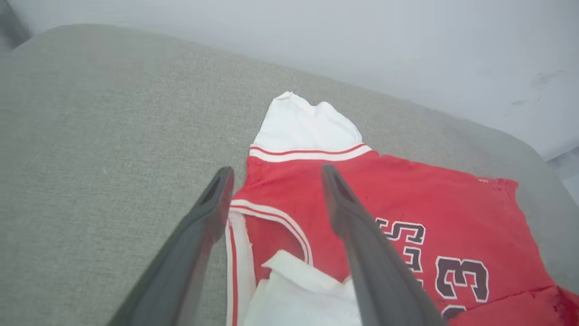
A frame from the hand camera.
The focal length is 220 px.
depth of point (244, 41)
53.6 cm
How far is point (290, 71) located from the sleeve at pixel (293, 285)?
33.6 cm
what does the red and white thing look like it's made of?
fabric
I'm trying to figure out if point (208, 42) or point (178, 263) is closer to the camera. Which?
point (178, 263)
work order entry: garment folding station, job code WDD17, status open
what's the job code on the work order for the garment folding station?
the job code is WDD17.
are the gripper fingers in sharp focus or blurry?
a bit blurry
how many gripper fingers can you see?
there are two gripper fingers in view.
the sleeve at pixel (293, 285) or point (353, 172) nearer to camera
the sleeve at pixel (293, 285)
